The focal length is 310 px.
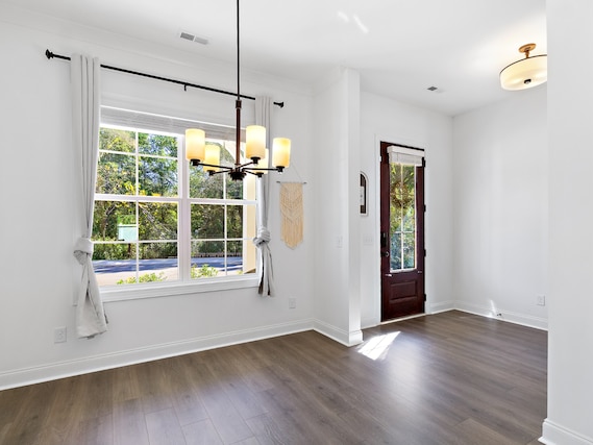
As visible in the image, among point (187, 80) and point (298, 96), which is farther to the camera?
point (298, 96)

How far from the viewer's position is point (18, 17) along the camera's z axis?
2496 mm

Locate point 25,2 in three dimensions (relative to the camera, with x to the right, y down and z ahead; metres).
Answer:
(-2.18, -1.77, 2.44)

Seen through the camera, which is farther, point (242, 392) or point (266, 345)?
point (266, 345)

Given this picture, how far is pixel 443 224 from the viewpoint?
4.98m

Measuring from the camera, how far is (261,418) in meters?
2.13

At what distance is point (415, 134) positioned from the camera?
4668 millimetres

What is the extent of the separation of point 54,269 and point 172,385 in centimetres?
142

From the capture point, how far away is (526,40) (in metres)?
2.99

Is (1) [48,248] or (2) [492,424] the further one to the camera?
(1) [48,248]

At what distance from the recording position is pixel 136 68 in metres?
2.98

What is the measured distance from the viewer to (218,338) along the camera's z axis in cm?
335

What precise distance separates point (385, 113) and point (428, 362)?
318 centimetres

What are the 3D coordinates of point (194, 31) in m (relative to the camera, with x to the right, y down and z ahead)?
(-0.94, -1.75, 2.83)

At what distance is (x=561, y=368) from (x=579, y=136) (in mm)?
1335

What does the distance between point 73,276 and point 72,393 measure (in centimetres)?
94

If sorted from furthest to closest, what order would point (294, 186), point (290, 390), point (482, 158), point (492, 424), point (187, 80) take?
1. point (482, 158)
2. point (294, 186)
3. point (187, 80)
4. point (290, 390)
5. point (492, 424)

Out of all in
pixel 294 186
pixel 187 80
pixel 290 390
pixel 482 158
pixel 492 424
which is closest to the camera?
pixel 492 424

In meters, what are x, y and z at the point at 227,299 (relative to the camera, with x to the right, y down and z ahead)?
(-0.77, 0.86, 3.44)

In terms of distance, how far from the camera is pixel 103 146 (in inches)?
116

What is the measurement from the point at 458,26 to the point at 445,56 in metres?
0.53

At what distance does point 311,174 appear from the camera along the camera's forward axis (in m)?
4.03

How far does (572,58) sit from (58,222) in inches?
151
